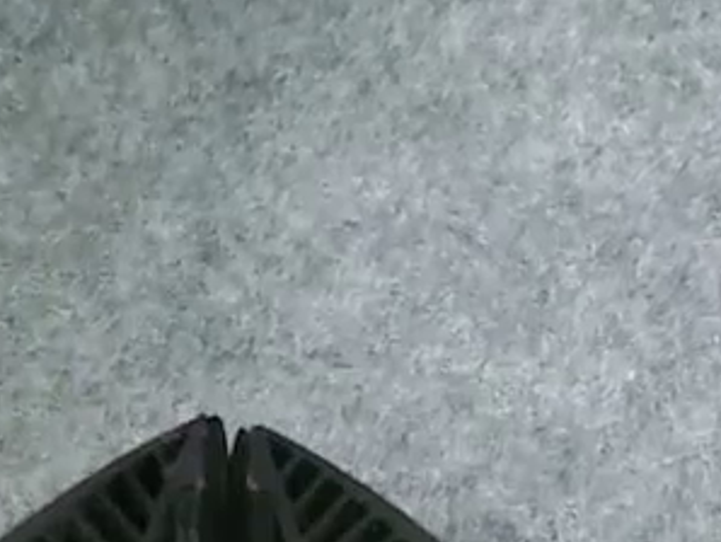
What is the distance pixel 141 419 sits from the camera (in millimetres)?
205

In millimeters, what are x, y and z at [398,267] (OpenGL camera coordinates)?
(7, 1, -215)

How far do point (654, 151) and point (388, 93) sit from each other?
56mm

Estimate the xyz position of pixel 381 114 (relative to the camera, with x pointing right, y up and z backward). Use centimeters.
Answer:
(0.4, 3.0, -21.1)

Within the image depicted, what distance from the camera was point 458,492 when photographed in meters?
0.22

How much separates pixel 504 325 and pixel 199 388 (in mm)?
62

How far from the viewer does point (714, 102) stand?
0.23 metres

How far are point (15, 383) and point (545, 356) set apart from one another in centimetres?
10.4

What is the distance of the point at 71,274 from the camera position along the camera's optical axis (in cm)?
19.9

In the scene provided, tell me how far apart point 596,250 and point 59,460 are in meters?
0.11

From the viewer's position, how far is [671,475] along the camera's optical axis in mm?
232

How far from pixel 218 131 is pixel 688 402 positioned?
0.363 feet

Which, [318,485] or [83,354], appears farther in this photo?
[83,354]

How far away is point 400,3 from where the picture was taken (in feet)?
0.69

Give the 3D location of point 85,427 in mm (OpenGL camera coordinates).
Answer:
(-51, -29, -203)

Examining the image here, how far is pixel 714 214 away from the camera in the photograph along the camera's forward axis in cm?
22.9

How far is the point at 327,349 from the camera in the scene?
0.698ft

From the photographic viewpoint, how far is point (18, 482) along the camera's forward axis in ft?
0.66

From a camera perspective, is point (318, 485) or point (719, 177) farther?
point (719, 177)

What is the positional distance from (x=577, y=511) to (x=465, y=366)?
0.127 ft

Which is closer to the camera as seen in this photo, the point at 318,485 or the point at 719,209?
the point at 318,485
